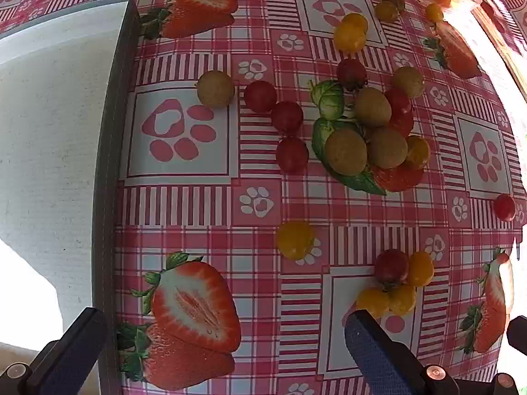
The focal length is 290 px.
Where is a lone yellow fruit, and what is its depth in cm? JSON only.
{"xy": [295, 240], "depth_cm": 15.2}
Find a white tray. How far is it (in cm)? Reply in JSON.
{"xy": [36, 190], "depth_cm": 17.5}
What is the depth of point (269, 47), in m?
0.180
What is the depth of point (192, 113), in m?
0.176
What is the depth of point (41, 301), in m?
0.168
